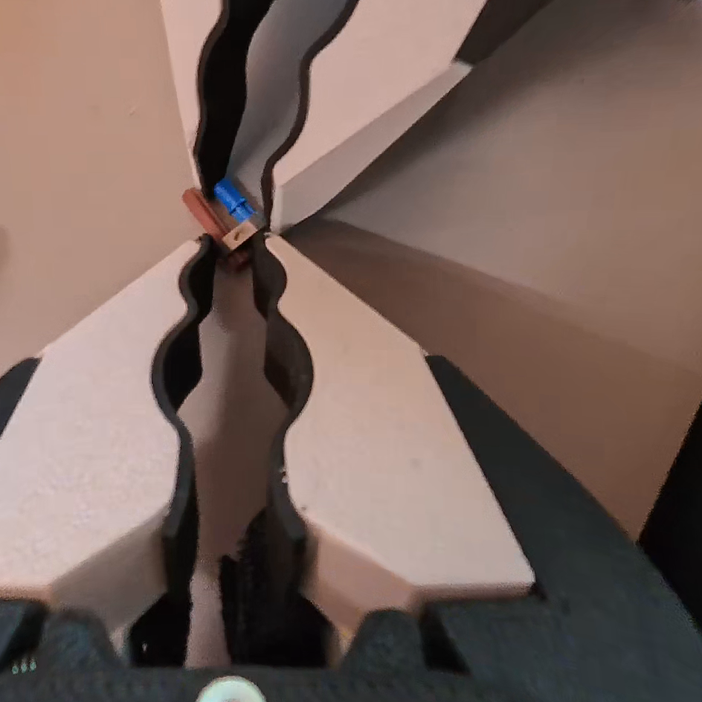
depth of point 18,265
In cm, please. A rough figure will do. Close to 14 cm.
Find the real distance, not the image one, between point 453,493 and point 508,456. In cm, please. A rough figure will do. Roughly 1 cm in a straight line.
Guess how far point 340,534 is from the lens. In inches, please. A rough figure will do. Looks like 3 in.
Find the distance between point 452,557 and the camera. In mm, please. I'd estimate 71 mm.
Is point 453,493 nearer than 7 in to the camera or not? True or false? True.
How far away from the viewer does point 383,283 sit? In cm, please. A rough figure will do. Around 15 cm.
